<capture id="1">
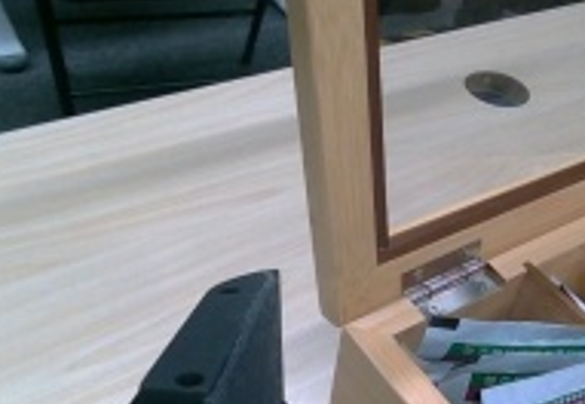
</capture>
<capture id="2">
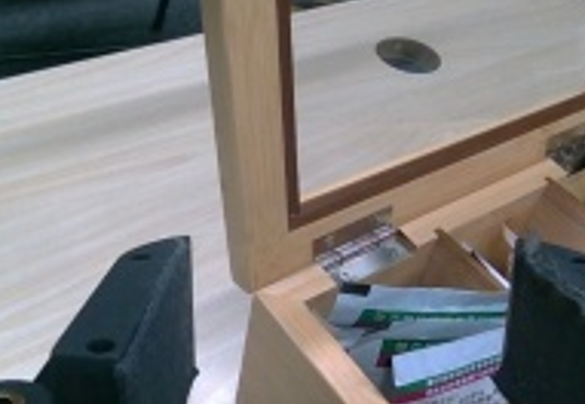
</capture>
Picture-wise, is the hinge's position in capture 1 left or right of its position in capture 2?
right
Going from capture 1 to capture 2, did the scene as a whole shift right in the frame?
no
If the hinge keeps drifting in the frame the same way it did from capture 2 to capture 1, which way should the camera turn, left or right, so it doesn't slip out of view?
right
